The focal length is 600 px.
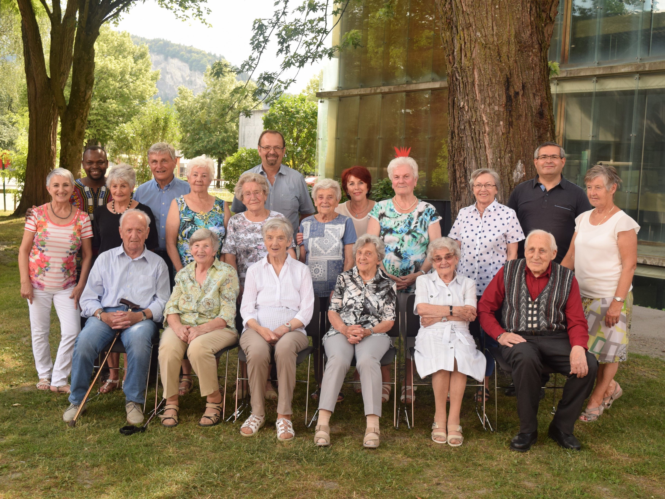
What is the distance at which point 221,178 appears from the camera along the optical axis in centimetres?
5047

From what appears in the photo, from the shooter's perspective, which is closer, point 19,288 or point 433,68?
point 19,288

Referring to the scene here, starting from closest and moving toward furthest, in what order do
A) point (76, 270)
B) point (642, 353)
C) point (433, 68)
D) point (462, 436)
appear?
point (462, 436)
point (76, 270)
point (642, 353)
point (433, 68)

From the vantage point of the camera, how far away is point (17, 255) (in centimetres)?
1146

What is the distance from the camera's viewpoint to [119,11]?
50.1ft

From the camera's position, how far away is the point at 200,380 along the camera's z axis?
421cm

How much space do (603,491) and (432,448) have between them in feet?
3.37

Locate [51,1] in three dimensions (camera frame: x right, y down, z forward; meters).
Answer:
(-8.10, -7.14, 17.22)

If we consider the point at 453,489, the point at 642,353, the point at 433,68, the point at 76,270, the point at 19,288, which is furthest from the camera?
the point at 433,68

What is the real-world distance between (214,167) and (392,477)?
2551mm

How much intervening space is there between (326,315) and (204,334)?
95 cm

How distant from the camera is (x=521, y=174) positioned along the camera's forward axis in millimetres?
5160

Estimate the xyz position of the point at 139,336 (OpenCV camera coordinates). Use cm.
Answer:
(-138, 62, 427)

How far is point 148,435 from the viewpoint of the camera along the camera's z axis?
3.98 meters

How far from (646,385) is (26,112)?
35198mm

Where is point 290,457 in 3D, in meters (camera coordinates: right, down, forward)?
(-0.26, 1.29, 3.69)

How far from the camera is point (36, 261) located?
465 centimetres

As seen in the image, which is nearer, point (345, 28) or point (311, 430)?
point (311, 430)

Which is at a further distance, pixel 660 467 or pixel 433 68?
pixel 433 68

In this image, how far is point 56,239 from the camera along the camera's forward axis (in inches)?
182

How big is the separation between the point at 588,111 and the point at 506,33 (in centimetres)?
675

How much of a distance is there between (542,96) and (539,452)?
298 centimetres

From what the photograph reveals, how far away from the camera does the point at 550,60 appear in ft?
37.5
